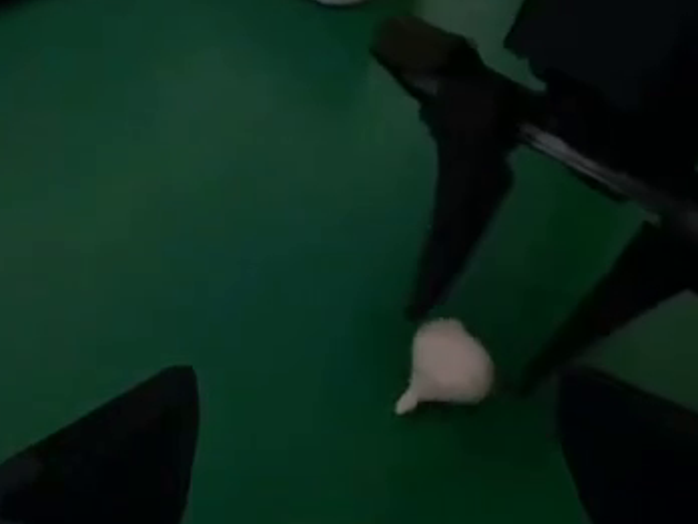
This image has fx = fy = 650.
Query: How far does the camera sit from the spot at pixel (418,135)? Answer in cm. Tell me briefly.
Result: Seen from the camera, the spot at pixel (418,135) lies at a depth of 40.0 cm.
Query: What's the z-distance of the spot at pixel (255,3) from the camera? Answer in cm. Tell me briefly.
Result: From where the picture was taken, the spot at pixel (255,3) is about 49.9 cm away.
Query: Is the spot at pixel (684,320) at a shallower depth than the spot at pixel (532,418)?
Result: No
